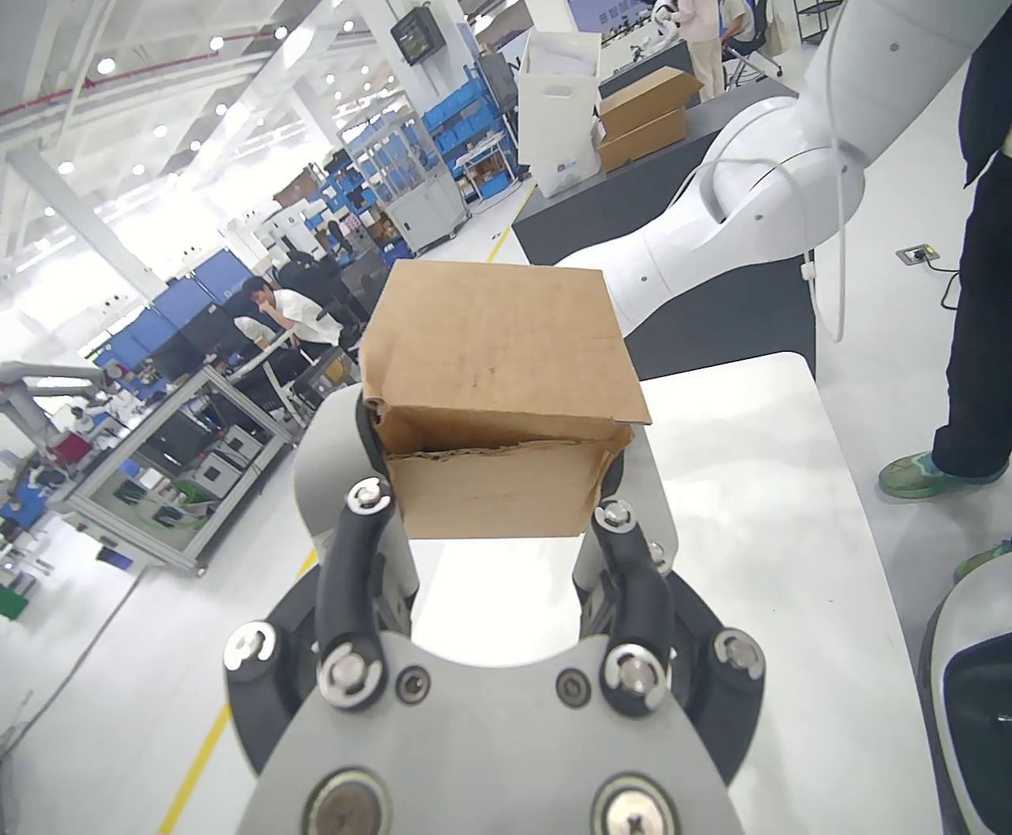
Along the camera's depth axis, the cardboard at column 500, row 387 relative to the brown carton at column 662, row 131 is closer.
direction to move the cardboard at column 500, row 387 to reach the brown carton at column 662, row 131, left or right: right
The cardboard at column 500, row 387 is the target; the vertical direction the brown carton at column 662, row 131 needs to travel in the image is down.
